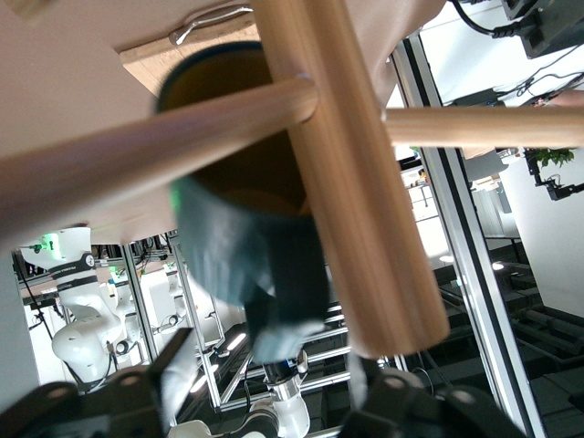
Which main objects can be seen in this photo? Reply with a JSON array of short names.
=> ["wooden rack with pegs", "dark blue-green mug", "white robot arms", "metal frame", "black gripper fingers", "green plant", "wooden board with metal handle", "black cables"]
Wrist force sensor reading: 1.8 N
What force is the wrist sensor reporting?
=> The wrist sensor is reporting a force of 1.8 N.
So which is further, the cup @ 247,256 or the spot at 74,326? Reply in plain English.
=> Between the spot at 74,326 and the cup @ 247,256, the one that lies farther from the camera is the spot at 74,326.
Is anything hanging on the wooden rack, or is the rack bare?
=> A mug is hanging on it
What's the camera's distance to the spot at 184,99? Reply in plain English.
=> From the look of it, the spot at 184,99 is 12.7 cm from the camera.
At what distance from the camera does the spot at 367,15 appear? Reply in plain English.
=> The spot at 367,15 lies at roughly 43.8 cm from the camera.
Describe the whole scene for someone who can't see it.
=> A wooden rack with round pegs fills the foreground, with a dark blue-green mug beside it and black gripper fingers along the bottom edge. Behind them is a lab-like room with white robot arms, metal framing and bright lights. The view is tilted, so the tabletop appears along the upper left.
